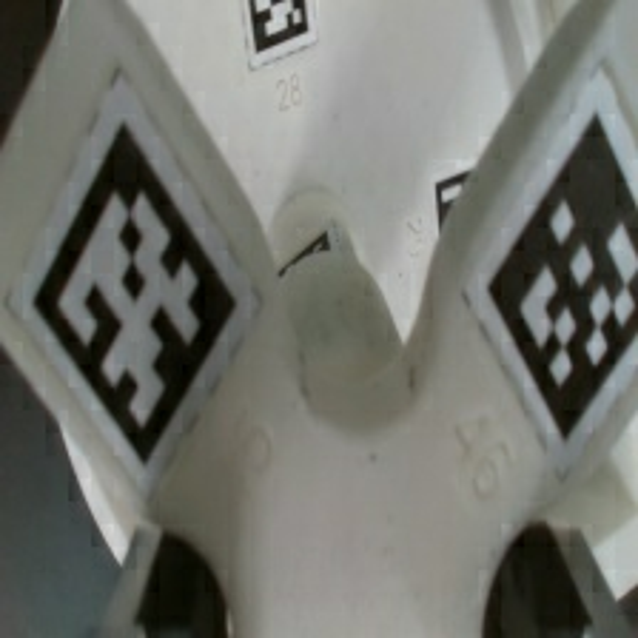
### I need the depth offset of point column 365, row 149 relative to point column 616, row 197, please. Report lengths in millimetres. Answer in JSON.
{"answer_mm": 114}

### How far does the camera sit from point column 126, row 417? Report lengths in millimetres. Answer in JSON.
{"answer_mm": 66}

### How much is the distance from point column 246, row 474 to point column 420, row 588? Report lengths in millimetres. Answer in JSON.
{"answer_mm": 31}

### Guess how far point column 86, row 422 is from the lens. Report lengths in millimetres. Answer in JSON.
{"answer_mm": 65}

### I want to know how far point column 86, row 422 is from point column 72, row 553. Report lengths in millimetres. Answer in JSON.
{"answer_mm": 164}

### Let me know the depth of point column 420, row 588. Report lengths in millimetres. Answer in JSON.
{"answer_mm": 76}

